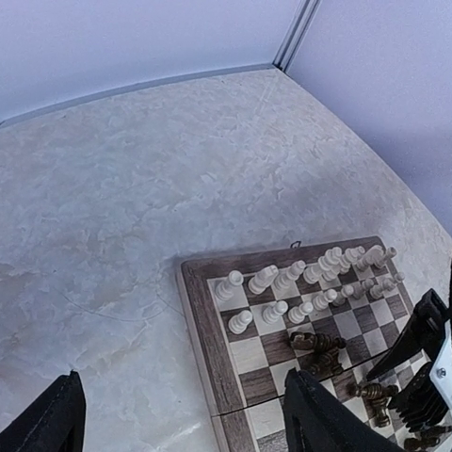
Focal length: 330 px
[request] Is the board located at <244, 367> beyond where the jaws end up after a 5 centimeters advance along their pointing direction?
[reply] Yes.
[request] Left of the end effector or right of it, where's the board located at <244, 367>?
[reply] I'd say right.
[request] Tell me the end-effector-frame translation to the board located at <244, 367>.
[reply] You'd move 5.5 centimeters to the right, 13.6 centimeters down and 12.0 centimeters forward.
